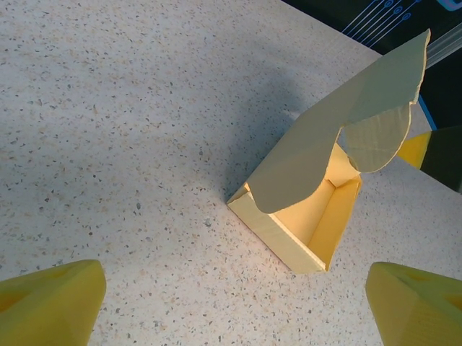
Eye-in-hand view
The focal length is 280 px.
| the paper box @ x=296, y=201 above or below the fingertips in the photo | above |
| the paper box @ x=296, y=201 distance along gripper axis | 3.6 inches |
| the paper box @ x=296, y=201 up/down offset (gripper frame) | 1.2 inches down |
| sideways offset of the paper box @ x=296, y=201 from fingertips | 1.6 inches to the right |
